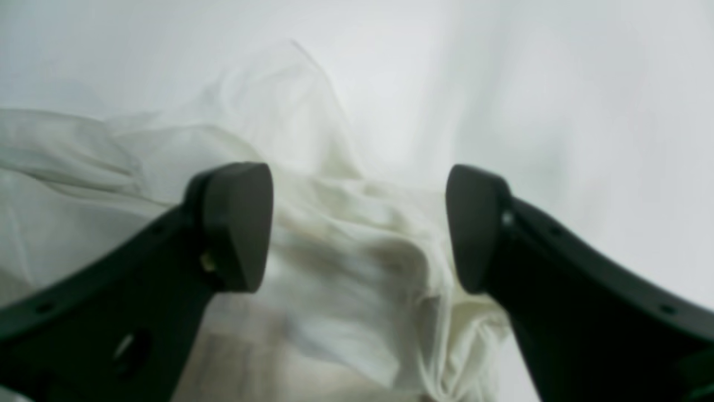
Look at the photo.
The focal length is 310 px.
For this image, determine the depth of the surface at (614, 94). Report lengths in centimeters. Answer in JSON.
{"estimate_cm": 19.9}

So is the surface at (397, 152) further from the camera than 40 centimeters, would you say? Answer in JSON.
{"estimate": false}

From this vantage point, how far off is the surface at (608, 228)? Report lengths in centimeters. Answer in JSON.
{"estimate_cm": 19.3}

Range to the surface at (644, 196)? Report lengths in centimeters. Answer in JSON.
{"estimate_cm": 19.1}

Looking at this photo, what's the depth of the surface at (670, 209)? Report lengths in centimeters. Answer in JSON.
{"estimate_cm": 18.8}

